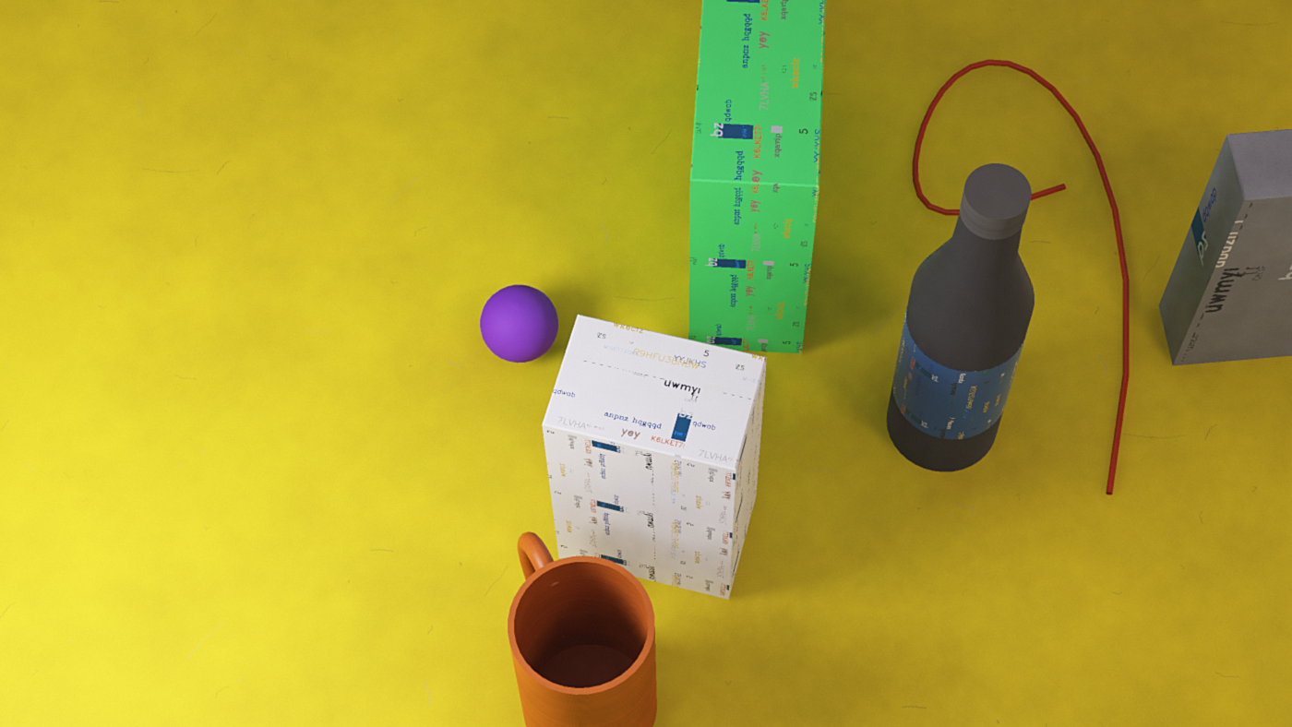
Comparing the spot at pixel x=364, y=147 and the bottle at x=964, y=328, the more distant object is the spot at pixel x=364, y=147.
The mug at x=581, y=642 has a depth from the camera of one hundred ten centimetres.
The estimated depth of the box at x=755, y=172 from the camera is one hundred four centimetres.
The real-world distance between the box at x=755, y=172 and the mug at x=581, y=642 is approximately twenty-six centimetres.
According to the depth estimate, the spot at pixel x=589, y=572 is one hundred two centimetres from the camera.
